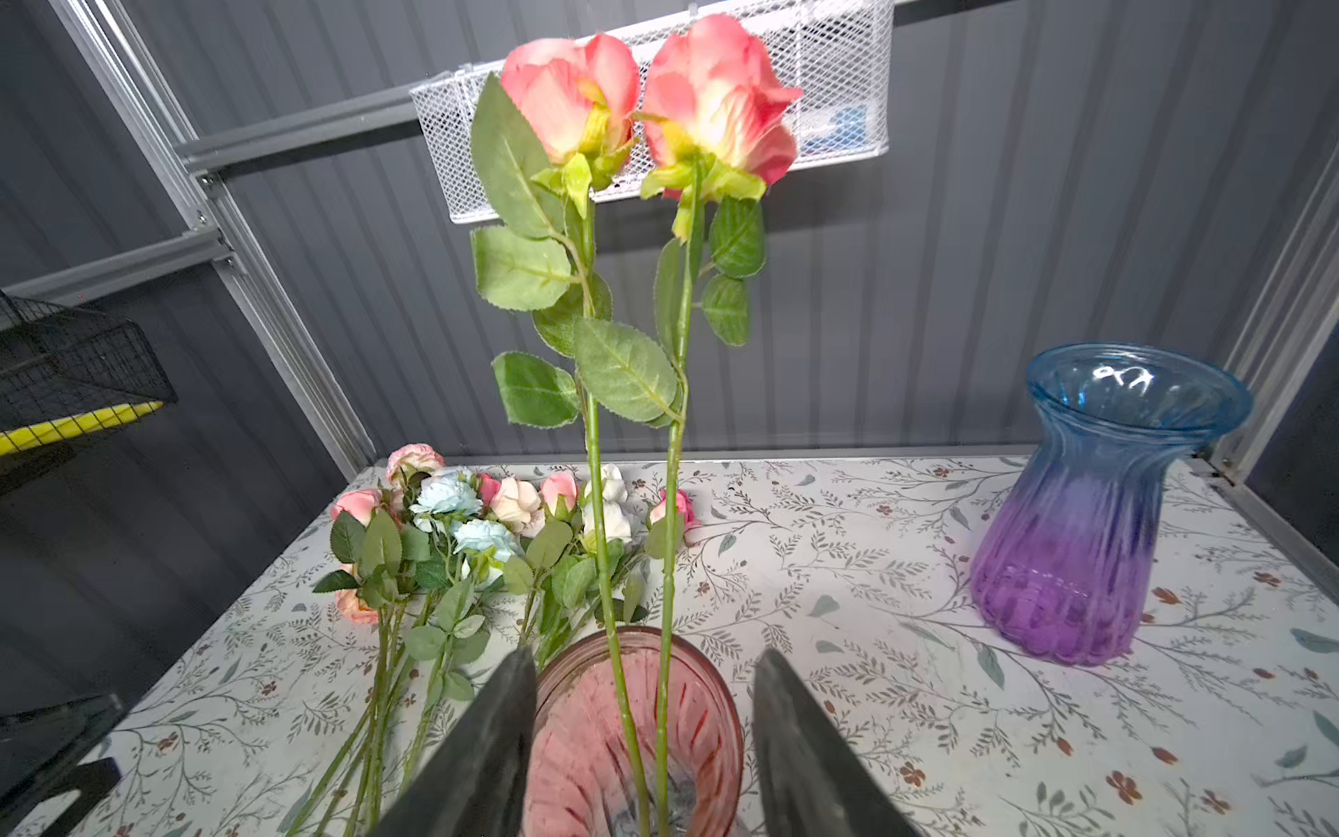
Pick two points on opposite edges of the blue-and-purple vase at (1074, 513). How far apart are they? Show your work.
Actual size ≈ 22.9 cm
Edges: (1009, 640), (1160, 349)
Size in the image = √((1160 - 1009)² + (640 - 349)²) = 328 px
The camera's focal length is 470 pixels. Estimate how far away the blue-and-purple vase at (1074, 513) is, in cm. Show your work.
Distance from the camera = focal length · actual size / size in the image = 470 · 22.9 / 328 = 32.8 cm
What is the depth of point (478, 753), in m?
0.066
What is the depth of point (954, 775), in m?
0.331
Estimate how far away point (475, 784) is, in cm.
6.1
